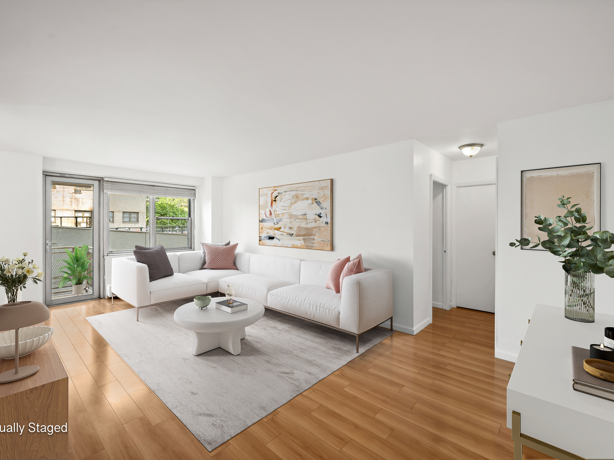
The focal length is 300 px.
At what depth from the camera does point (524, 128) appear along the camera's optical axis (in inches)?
110

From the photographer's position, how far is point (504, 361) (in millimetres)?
2913

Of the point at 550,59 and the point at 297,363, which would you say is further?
the point at 297,363

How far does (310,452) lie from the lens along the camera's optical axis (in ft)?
5.76

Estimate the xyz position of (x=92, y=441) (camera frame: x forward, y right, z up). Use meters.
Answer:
(1.84, -1.32, -1.30)

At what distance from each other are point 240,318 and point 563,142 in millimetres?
3337

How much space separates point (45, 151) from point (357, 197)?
4373mm

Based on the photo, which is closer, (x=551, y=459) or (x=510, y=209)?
(x=551, y=459)

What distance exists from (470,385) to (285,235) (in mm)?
3331

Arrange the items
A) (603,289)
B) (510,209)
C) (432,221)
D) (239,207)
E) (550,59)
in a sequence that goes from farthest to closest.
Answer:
(239,207) → (432,221) → (510,209) → (603,289) → (550,59)

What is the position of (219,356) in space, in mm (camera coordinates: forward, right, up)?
(3000, -876, -1272)

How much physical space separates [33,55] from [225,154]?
102 inches

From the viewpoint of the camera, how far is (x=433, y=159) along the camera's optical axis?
406 cm

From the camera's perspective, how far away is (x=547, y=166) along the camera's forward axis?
2.66 meters

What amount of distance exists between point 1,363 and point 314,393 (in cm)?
192

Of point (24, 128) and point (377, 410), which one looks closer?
point (377, 410)

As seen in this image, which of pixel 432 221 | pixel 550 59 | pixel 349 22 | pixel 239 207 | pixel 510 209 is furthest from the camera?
pixel 239 207

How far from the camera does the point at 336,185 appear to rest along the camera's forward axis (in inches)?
171

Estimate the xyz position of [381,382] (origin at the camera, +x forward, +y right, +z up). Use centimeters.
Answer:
(253, 64, -130)

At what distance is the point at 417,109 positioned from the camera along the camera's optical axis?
2.63m

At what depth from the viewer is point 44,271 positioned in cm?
462

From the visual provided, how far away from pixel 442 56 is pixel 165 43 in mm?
1626

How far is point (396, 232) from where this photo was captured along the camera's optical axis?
374 cm
